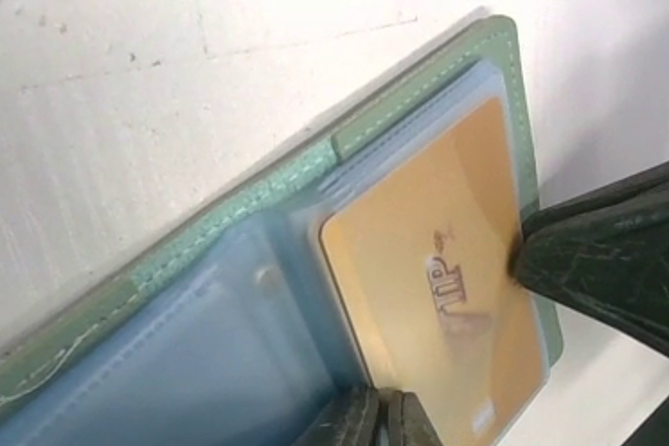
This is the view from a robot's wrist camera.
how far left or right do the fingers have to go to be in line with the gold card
Right: 1.4 centimeters.
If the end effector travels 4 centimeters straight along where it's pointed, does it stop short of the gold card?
Nope.
